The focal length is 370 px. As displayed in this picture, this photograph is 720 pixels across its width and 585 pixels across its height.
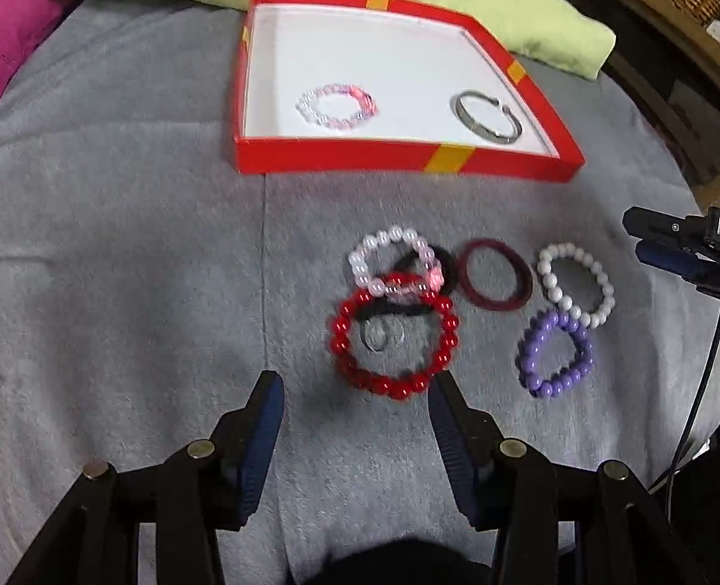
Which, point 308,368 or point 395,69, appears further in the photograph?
point 395,69

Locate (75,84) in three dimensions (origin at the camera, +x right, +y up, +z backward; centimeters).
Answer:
(-24.9, 18.1, -20.5)

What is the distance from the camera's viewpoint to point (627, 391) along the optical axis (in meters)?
0.200

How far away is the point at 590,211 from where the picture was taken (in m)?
0.262

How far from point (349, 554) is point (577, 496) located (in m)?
0.120

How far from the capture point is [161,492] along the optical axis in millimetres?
60

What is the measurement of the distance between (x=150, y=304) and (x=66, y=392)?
0.212ft

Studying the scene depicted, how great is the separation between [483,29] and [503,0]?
4.35 inches

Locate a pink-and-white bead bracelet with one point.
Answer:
(337, 107)

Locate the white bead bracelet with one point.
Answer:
(576, 285)

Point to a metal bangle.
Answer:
(487, 117)

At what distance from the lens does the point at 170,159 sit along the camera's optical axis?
0.640 feet

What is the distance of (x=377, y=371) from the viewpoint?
167 millimetres

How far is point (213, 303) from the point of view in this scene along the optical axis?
0.164 metres

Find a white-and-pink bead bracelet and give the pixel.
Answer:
[394, 260]

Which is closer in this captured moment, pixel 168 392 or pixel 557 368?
pixel 168 392

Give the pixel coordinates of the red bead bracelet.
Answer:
(394, 335)

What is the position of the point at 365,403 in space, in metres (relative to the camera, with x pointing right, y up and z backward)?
(0.003, -0.051, -0.161)

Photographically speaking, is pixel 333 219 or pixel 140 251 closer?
pixel 140 251

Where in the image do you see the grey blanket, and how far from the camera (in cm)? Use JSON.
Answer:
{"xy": [87, 236], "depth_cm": 16.1}

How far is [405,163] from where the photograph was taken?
22.1 cm

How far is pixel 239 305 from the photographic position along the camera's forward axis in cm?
16.6
